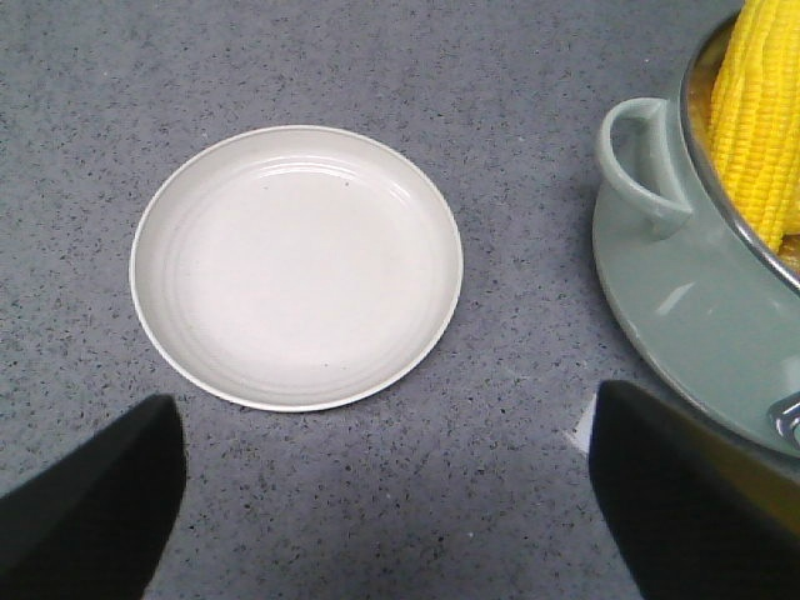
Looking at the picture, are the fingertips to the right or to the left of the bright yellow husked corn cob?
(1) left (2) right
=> 1
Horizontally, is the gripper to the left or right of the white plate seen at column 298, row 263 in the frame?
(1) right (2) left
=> 1
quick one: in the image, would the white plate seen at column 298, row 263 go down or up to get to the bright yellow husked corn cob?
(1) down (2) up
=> 2
